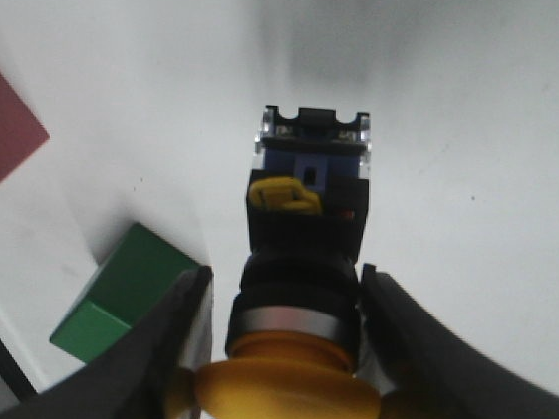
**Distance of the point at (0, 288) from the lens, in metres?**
Looks like 0.306 m.

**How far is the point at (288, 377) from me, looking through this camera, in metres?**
Somewhere near 0.083 m.

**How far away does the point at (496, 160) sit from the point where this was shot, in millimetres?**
It's about 179 mm away.

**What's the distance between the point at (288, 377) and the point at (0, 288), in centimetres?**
Roughly 28.3 cm in a straight line.

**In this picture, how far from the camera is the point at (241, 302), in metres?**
0.103 m.

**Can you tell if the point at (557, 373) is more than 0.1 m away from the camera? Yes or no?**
yes

